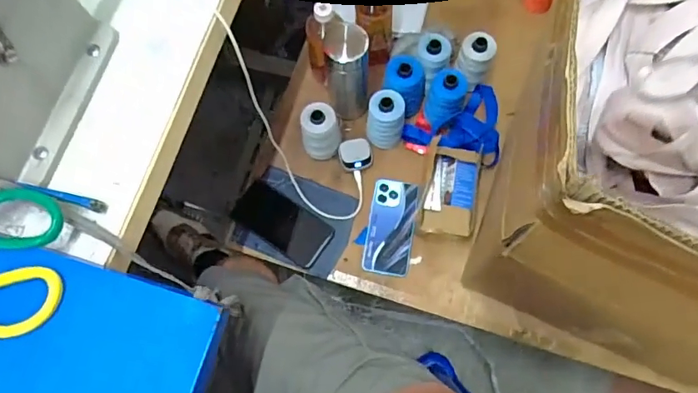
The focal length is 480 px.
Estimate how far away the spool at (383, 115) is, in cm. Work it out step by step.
Edges: (389, 89), (383, 149)
True size parallel to the image plane ≈ 10.4 cm
Size in pixels = √((389 - 383)² + (149 - 89)²) = 60 px
Distance = focal length × true size / size in pixels = 480 × 10.4 / 60 = 83.2 cm
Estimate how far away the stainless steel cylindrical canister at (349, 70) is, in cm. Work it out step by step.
Edges: (347, 21), (344, 119)
True size parallel to the image plane ≈ 16.2 cm
Size in pixels = √((347 - 344)² + (119 - 21)²) = 98 px
Distance = focal length × true size / size in pixels = 480 × 16.2 / 98 = 79.3 cm
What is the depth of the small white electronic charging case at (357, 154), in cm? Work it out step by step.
Edges: (338, 154), (372, 154)
True size parallel to the image plane ≈ 6.1 cm
Size in pixels = 372 - 338 = 34 px
Distance = focal length × true size / size in pixels = 480 × 6.1 / 34 = 86.1 cm
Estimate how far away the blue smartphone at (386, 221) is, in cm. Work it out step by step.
Edges: (398, 181), (383, 274)
True size parallel to the image plane ≈ 16.4 cm
Size in pixels = √((398 - 383)² + (274 - 181)²) = 94 px
Distance = focal length × true size / size in pixels = 480 × 16.4 / 94 = 83.7 cm
